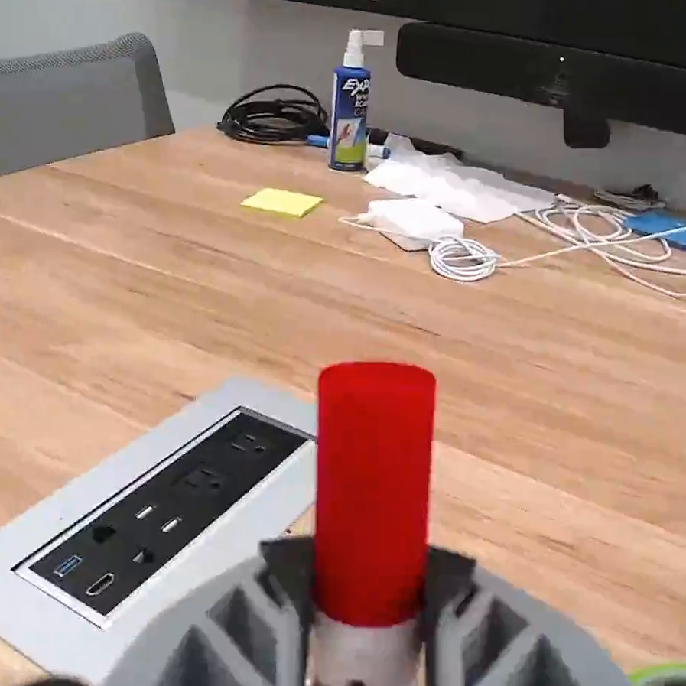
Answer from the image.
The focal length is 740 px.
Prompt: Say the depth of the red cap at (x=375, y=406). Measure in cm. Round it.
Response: 10 centimeters.

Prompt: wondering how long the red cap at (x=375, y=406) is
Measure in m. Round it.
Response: I'd guess 0.04 meters.

